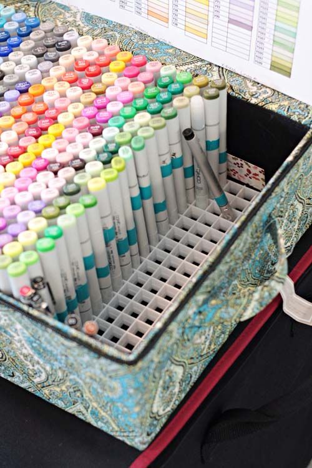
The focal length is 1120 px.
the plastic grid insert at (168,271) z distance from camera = 1283 mm
